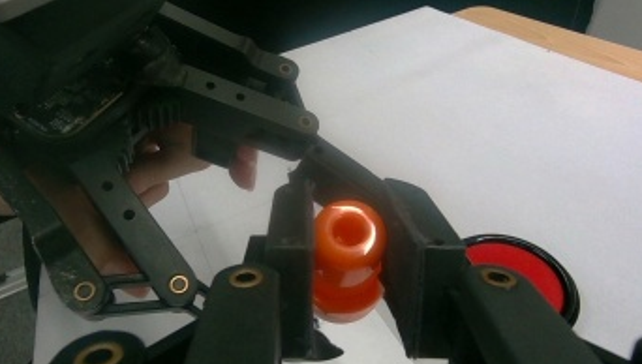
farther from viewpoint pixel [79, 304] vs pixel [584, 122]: Pixel [584, 122]
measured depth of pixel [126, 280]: 11 centimetres
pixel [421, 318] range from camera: 7 centimetres
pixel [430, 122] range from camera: 35 centimetres
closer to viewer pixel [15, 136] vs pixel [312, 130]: Pixel [15, 136]
